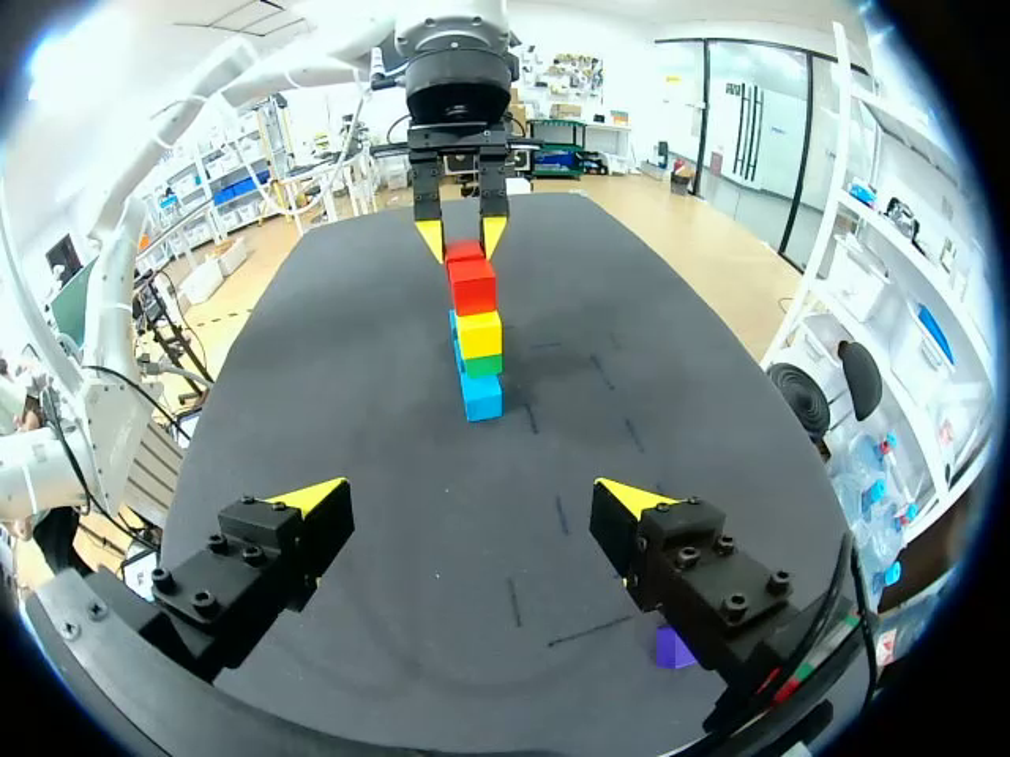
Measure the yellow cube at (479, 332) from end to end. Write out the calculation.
Real size ≈ 3.2 cm
Opposite edges: (477, 315), (484, 357)
Apparent size = √((484 − 477)² + (357 − 315)²) = 43 px
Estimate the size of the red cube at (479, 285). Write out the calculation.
Real size ≈ 3.1 cm
Opposite edges: (450, 290), (495, 283)
Apparent size = √((495 − 450)² + (290 − 283)²) = 46 px
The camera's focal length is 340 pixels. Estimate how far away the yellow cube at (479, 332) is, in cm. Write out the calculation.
Depth = focal length × real size / apparent size = 340 × 3.2 / 43 = 25.3 cm
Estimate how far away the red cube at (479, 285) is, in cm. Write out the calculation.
Depth = focal length × real size / apparent size = 340 × 3.1 / 46 = 22.9 cm
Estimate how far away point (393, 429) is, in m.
0.280
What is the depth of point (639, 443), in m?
0.254
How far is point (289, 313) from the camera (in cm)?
42.4
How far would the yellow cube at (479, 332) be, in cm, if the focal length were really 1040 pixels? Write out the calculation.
Depth = focal length × real size / apparent size = 1040 × 3.2 / 43 = 77.4 cm
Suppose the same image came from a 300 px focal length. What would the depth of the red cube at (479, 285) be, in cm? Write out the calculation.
Depth = focal length × real size / apparent size = 300 × 3.1 / 46 = 20.2 cm
